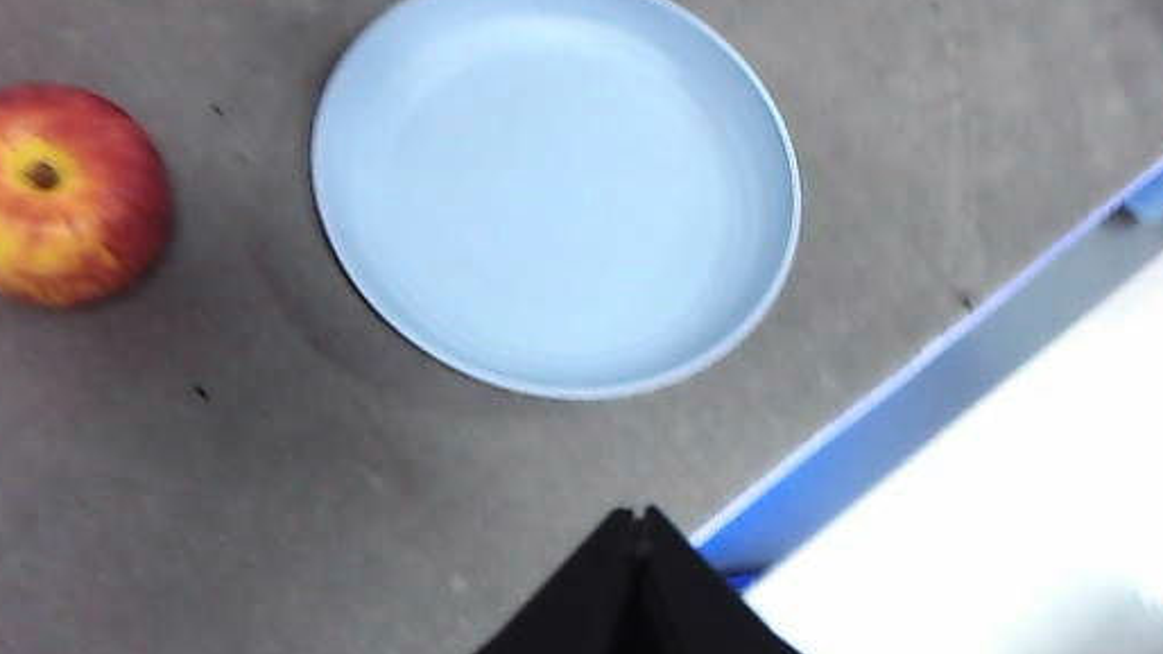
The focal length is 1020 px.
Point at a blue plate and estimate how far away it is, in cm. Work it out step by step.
Position in the image: (555, 173)
Edges: (315, 182), (797, 182)
Apparent size = 797 - 315 = 482 px
Real size ~ 19.8 cm
Distance from the camera = focal length * real size / apparent size = 1020 * 19.8 / 482 = 41.9 cm
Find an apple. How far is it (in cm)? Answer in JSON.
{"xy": [46, 191], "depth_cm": 35.6}
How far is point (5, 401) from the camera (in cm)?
36.9
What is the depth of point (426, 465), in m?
0.388
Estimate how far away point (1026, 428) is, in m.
0.440
